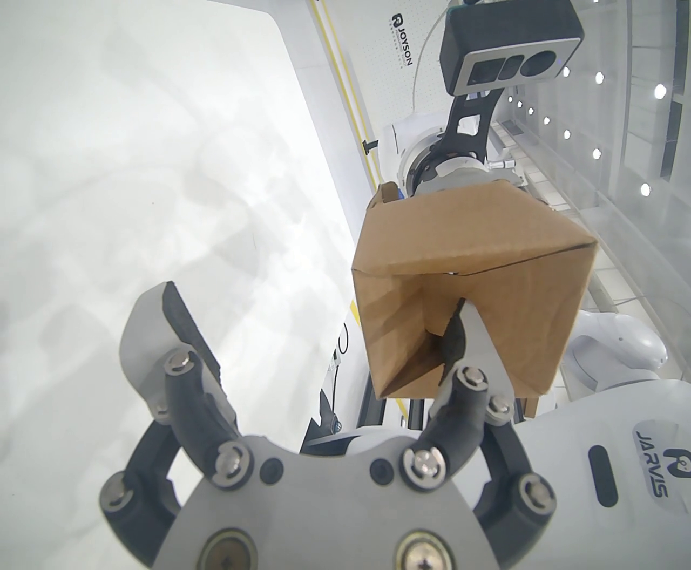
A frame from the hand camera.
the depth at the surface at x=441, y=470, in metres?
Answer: 0.054m
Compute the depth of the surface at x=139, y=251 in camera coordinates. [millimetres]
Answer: 228mm
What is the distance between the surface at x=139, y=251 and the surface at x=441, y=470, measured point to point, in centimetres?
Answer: 27.3cm
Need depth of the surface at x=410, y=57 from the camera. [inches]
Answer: 84.8in
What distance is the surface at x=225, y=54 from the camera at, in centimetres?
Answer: 34.0cm
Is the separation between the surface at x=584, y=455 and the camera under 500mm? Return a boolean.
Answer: true
